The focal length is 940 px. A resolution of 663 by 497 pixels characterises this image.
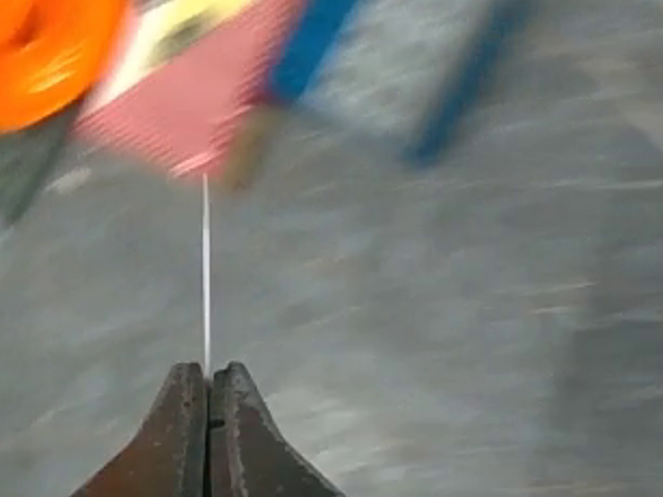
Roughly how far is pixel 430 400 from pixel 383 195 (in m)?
0.073

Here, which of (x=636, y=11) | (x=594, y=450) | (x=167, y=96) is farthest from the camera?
(x=167, y=96)

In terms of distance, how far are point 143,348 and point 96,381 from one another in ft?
0.081

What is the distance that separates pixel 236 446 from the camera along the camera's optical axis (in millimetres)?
104

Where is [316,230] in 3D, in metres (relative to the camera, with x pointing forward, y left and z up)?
(0.336, 0.006, 0.006)

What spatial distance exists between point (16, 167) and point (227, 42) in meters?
0.109

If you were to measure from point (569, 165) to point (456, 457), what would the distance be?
10.1 cm

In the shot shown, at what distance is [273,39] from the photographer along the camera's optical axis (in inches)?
13.12

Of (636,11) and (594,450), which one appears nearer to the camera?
(594,450)

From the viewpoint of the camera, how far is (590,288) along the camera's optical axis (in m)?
0.302

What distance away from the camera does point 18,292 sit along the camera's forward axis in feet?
1.230

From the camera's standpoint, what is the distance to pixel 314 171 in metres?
0.341

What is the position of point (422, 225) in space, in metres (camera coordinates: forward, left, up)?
(0.324, -0.030, 0.008)

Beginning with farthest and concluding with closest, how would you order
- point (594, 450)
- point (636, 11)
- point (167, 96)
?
point (167, 96) → point (636, 11) → point (594, 450)

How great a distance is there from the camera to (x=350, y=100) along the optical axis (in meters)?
0.297

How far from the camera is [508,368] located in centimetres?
30.5

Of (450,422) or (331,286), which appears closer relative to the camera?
(450,422)

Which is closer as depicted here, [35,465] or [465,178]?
[465,178]

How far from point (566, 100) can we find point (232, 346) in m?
0.142

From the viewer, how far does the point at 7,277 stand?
0.379 metres

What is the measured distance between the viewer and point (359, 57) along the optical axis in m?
0.299

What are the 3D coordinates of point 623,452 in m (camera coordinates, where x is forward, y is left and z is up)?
(0.290, -0.086, -0.061)

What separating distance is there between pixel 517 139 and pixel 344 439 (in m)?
0.116
